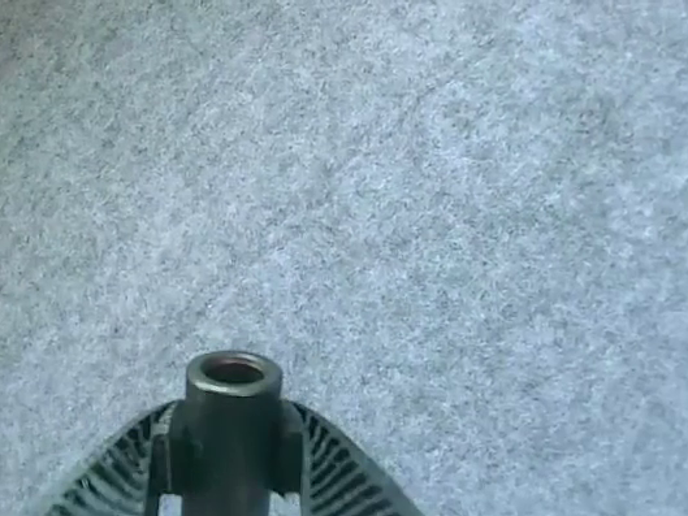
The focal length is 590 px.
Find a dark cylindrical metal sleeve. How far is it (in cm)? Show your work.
Location: (229, 408)
Opposite edges: (192, 447), (271, 450)
Apparent size = sqrt((271 - 192)^2 + (450 - 447)^2) = 79 px
Physical size ≈ 1.5 cm
Distance from the camera = focal length * physical size / apparent size = 590 * 1.5 / 79 = 11.2 cm
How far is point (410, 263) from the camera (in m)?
0.19
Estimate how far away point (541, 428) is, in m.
0.16
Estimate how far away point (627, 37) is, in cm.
19.0
